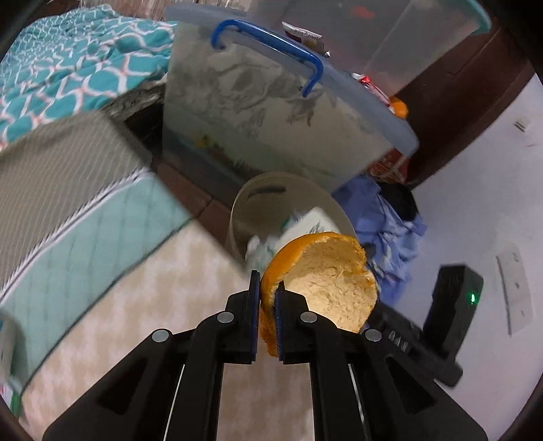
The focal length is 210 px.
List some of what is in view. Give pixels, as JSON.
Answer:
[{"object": "bin", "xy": [244, 204]}, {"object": "clear storage box", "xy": [272, 112]}, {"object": "peel", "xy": [325, 282]}]

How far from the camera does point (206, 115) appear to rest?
31.2 cm

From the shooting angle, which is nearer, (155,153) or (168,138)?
(168,138)

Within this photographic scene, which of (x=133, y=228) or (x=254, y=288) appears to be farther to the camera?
(x=133, y=228)

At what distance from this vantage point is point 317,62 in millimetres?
166

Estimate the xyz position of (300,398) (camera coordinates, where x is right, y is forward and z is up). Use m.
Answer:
(0.033, 0.152, -0.168)

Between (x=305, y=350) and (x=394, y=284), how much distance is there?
0.675 m

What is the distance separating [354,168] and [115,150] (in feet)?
1.122

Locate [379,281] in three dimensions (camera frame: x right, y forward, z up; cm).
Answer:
(34.7, 55.5, -16.4)

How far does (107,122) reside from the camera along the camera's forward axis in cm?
20.7

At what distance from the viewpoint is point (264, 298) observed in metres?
0.107

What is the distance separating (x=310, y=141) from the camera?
281mm

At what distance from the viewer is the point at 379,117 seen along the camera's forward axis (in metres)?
0.200

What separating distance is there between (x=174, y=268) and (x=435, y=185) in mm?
1084

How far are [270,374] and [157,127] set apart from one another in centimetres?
51.2

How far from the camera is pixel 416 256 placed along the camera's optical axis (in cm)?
64.0

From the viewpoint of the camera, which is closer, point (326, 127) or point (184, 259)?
point (184, 259)

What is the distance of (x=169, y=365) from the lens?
0.056 metres
